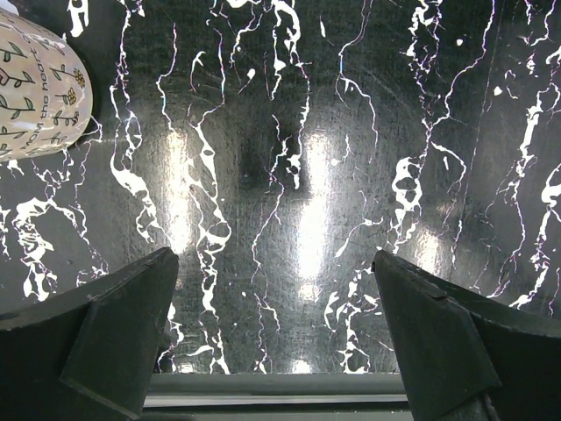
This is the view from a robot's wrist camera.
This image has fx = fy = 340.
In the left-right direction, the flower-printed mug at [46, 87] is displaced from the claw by 13 centimeters to the left.
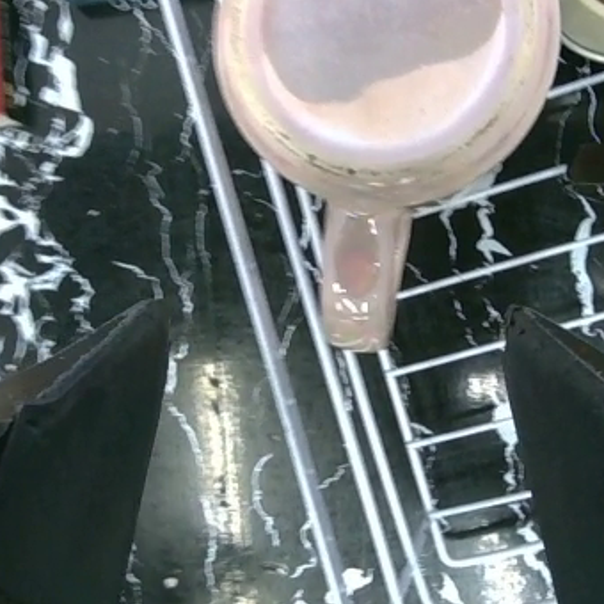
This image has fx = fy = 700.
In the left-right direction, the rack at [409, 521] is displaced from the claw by 3 centimeters to the right.
